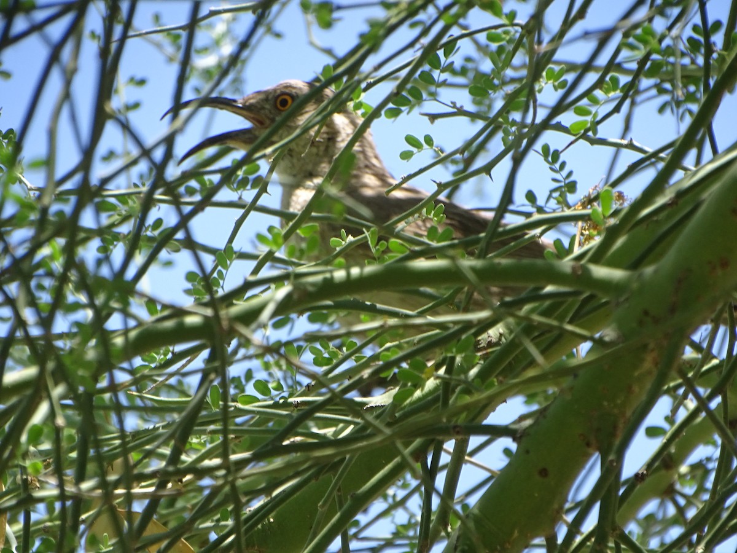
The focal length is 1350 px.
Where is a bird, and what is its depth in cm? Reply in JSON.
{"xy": [318, 159], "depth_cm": 45.6}
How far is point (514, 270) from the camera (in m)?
0.23
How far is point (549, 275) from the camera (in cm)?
22.8
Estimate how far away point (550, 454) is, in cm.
24.5
